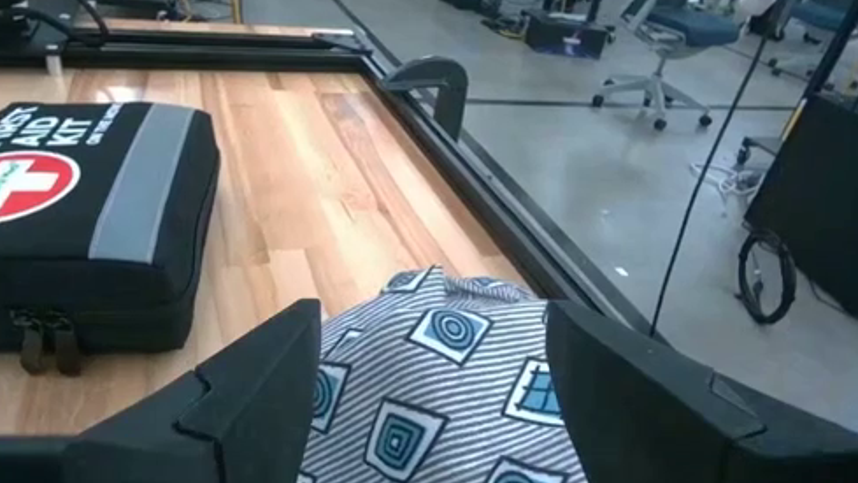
Give the straight-line distance between the patterned cloth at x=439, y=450 and the tool tip.

around 3.2 cm

